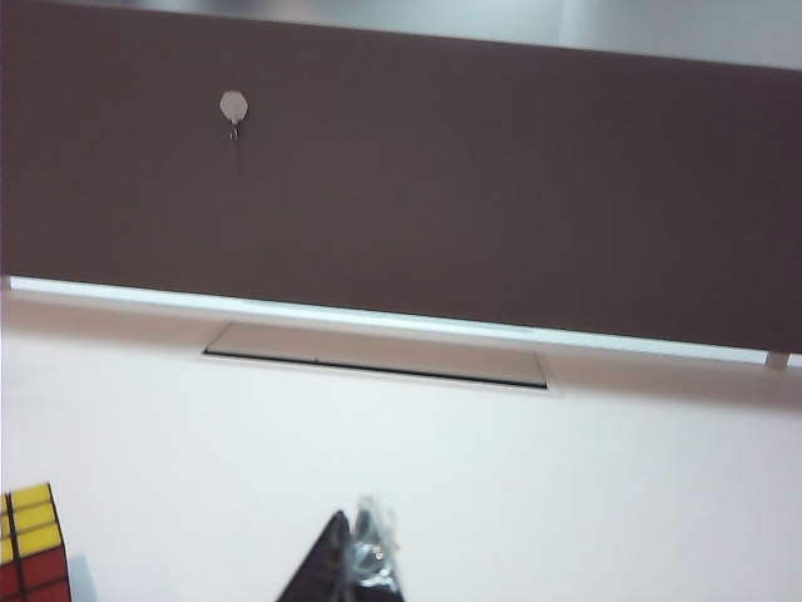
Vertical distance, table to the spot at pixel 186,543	0 cm
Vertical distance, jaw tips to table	20 cm
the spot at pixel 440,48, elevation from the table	33 cm
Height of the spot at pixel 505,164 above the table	22 cm
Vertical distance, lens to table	27 cm
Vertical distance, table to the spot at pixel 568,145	24 cm
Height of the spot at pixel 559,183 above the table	20 cm
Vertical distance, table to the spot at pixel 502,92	29 cm
